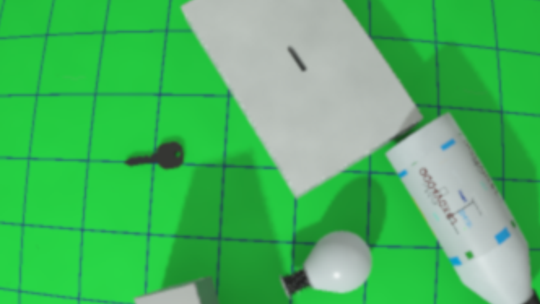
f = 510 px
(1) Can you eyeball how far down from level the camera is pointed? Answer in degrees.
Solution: 79°
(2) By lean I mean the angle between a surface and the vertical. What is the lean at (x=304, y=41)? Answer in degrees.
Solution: 90°
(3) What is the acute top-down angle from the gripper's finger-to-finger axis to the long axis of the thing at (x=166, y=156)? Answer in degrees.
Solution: 7°
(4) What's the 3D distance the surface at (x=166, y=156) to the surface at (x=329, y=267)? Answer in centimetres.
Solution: 13.4 centimetres
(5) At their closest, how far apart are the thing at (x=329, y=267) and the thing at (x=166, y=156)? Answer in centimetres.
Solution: 10.1 centimetres
